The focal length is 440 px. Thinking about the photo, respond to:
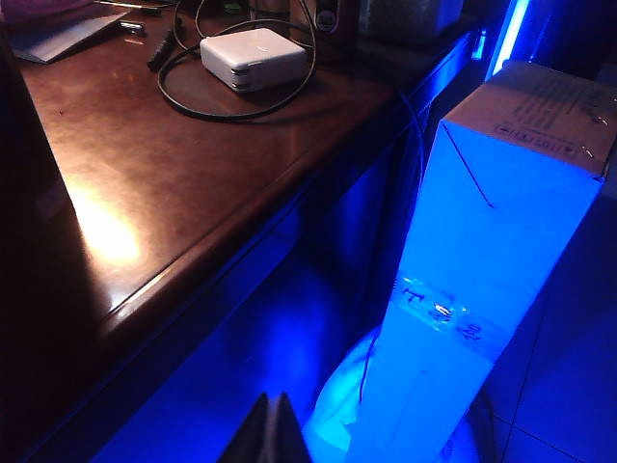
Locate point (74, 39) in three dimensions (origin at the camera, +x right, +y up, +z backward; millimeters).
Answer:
(-255, 204, -470)

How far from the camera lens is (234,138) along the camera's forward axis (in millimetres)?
350

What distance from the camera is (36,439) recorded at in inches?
7.11

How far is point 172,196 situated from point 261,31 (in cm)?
24.6

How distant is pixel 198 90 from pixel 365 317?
78.3 centimetres

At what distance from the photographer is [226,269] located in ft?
0.86

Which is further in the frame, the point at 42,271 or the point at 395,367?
the point at 395,367

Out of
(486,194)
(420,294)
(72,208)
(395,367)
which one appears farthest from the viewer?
(395,367)

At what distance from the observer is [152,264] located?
24.5cm

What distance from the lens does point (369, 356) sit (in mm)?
902

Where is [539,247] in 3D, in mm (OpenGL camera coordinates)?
(168, -13, -329)

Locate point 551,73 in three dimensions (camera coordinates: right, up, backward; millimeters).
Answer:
(219, 144, -405)

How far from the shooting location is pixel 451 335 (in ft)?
1.42

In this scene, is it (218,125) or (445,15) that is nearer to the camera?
(218,125)

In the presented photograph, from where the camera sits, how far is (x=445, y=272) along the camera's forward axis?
1.299 ft

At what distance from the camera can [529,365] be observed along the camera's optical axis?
1167 millimetres

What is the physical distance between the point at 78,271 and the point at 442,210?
267 millimetres

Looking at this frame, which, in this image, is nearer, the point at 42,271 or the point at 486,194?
the point at 42,271

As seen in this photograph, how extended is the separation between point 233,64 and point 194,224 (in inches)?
7.39

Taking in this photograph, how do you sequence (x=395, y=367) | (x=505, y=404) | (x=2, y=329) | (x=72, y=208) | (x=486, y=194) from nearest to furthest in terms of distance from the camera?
(x=2, y=329), (x=72, y=208), (x=486, y=194), (x=395, y=367), (x=505, y=404)

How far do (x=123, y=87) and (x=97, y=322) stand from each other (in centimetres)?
27.2

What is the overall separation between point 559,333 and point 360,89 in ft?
3.71

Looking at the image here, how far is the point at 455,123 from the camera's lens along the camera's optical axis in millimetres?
320
